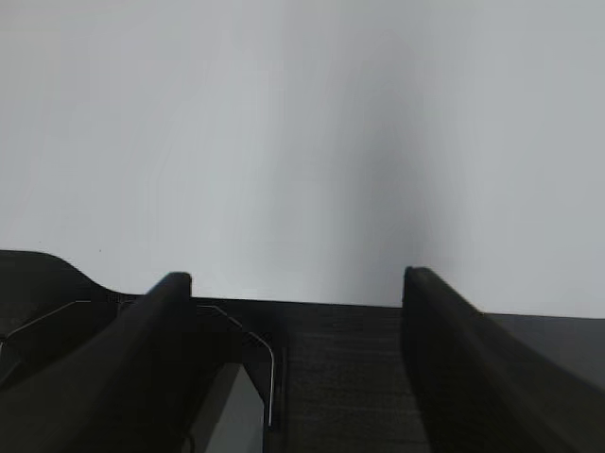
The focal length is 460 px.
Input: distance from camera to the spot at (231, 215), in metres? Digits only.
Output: 0.310
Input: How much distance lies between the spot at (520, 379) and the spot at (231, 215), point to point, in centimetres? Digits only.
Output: 25.3
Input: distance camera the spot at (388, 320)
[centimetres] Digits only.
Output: 97.4
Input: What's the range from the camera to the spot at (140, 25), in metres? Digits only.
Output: 0.310
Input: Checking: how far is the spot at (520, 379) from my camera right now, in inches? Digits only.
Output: 2.8
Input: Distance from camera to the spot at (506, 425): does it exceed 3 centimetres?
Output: Yes
